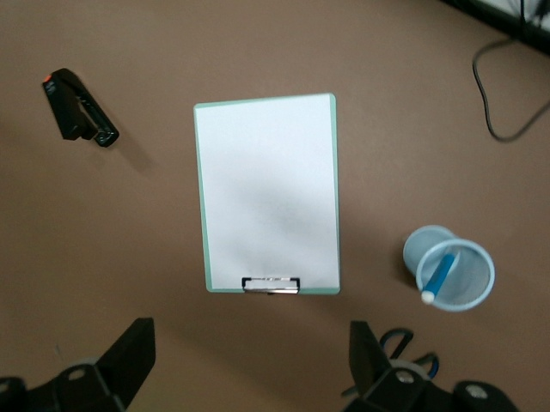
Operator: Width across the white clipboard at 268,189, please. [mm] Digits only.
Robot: 221
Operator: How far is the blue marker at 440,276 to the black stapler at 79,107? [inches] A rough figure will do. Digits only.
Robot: 23
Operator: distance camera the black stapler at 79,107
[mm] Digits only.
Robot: 508
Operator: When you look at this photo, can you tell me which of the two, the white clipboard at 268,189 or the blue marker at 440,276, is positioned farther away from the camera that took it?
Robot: white clipboard
